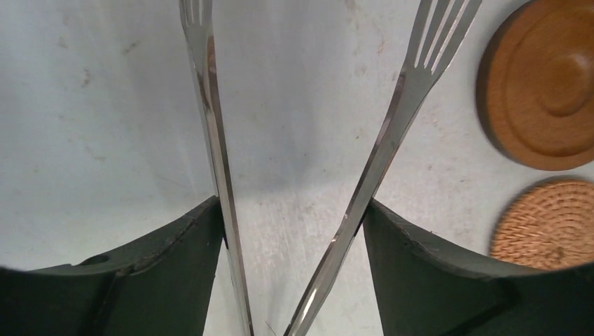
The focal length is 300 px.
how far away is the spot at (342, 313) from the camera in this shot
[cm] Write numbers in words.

Twenty-one centimetres

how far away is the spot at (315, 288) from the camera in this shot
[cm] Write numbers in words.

Twenty-one centimetres

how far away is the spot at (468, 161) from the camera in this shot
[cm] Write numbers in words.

Twenty centimetres

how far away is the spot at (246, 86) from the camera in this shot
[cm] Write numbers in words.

Seventeen centimetres

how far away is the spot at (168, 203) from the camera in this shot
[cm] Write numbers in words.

Eighteen centimetres

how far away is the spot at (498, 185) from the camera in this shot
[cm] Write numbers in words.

Twenty centimetres

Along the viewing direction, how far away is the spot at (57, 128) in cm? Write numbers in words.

Seventeen centimetres

